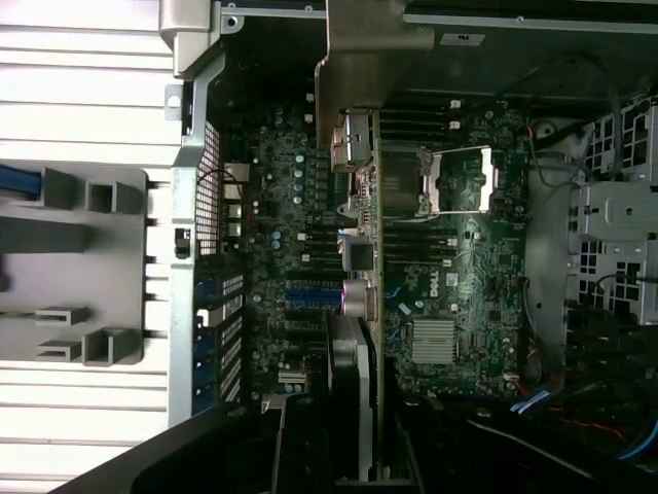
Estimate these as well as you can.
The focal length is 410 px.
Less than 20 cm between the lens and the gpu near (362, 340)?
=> yes
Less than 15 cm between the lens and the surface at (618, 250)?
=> no
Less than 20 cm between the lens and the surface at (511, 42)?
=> no
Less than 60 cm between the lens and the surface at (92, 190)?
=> yes
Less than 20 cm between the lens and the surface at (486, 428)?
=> yes
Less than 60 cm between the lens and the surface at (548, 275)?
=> yes
